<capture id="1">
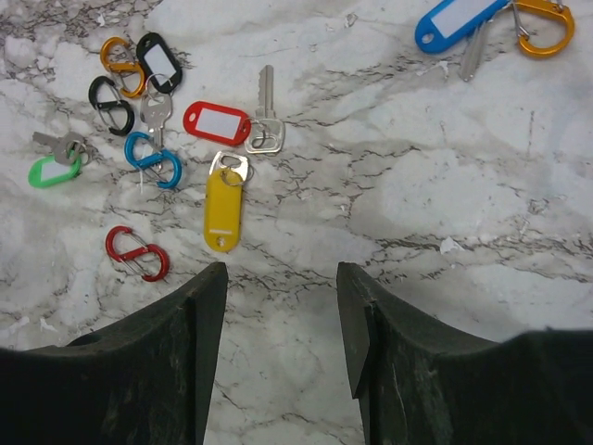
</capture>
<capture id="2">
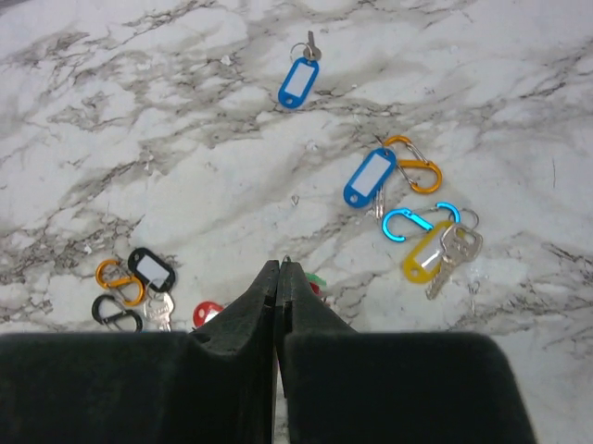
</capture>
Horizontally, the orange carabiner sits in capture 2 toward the right.
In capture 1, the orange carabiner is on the left.
